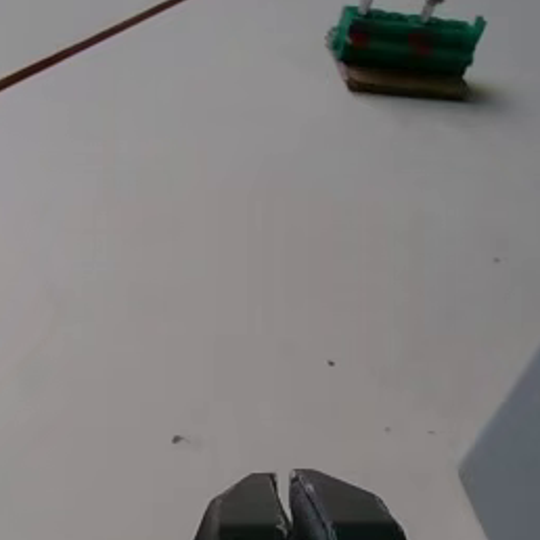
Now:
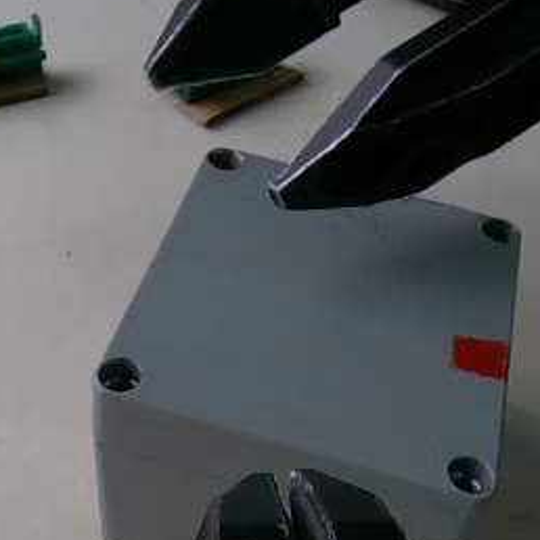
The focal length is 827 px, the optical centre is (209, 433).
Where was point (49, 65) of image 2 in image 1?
[471, 72]
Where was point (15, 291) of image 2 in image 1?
[437, 284]
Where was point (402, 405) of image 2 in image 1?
out of view
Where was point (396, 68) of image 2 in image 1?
out of view
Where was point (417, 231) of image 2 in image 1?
out of view
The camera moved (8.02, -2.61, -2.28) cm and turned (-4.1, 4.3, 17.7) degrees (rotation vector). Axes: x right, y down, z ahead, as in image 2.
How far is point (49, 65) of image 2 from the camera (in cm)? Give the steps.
In image 1: (471, 72)
Lens distortion: small
Without the rotation = (471, 72) rotated by (4.1, -4.3, -17.7) degrees = (281, -49)
Disparity in x = 281 - 49 = 232 px
Pixels from centre = 281 - 209 = 72 px
Depth = (focal length * move right - pixels from centre * move ahead) / disparity = (827 * 8.02 - 72 * (-2.28)) / 232 = (6632.54 - (-164.16)) / 232 = 6796.7 / 232 = 29.3 cm
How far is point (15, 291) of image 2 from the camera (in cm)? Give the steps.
In image 1: (437, 284)
Lens distortion: small
Without the rotation = (437, 284) rotated by (4.1, -4.3, -17.7) degrees = (311, 172)
Disparity in x = 311 - 15 = 296 px
Pixels from centre = 311 - 209 = 102 px
Depth = (focal length * move right - pixels from centre * move ahead) / disparity = (827 * 8.02 - 102 * (-2.28)) / 296 = (6632.54 - (-232.56)) / 296 = 6865.1 / 296 = 23.2 cm
